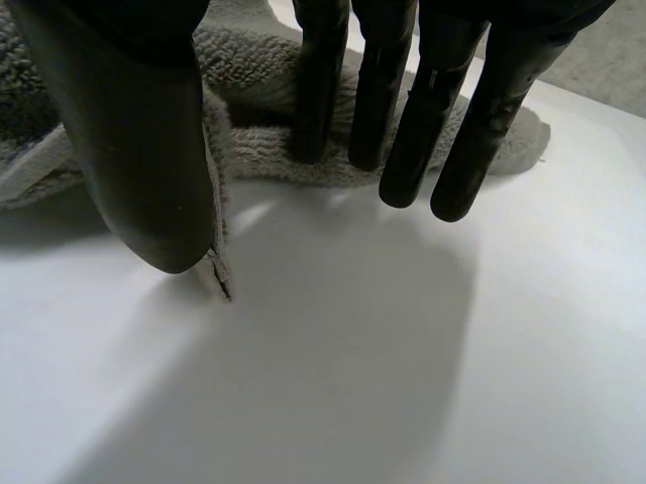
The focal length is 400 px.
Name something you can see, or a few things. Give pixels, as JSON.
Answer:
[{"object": "towel", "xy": [252, 81]}]

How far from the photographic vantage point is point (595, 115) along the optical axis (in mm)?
494

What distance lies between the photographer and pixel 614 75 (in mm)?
552

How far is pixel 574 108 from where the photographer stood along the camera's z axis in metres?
0.51
